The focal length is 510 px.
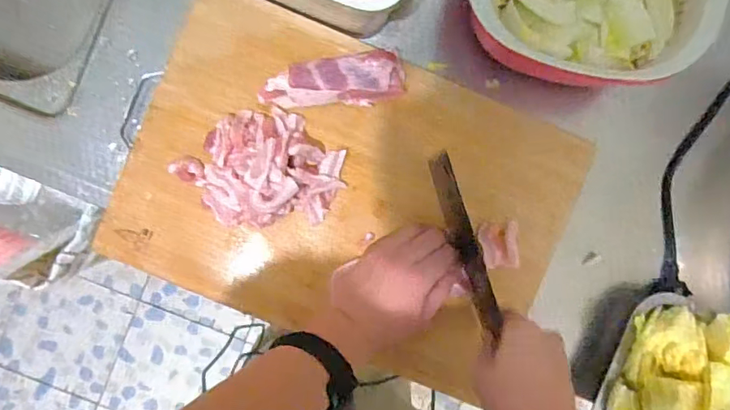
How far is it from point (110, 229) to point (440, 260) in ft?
1.194

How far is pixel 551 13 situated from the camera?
54.3cm

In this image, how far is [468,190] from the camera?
569mm

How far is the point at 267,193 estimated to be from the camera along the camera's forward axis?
0.520 metres

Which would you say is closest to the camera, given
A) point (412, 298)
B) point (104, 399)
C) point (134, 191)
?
point (412, 298)

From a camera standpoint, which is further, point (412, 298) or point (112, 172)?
point (112, 172)

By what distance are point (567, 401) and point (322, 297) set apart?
0.861 feet

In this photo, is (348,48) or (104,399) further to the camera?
(104,399)

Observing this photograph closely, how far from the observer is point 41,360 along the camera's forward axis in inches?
55.00

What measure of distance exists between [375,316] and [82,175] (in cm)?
37.3

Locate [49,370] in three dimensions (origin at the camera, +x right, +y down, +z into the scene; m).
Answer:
(-0.865, 0.454, 1.408)

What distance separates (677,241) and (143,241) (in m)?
0.613

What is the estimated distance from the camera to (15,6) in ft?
2.466

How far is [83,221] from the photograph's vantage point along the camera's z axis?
65.7cm

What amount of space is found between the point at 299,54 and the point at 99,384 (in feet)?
4.128

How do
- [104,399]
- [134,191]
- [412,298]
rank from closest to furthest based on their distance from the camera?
1. [412,298]
2. [134,191]
3. [104,399]

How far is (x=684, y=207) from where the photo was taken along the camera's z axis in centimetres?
60.1

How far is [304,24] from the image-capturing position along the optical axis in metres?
0.576

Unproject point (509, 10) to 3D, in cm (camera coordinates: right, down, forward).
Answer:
(15.4, -20.7, 54.8)

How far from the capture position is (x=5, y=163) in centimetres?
62.7

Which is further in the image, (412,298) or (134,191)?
(134,191)

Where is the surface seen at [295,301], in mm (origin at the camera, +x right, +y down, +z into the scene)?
(-77, 107, 569)

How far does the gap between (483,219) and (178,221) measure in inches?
13.19
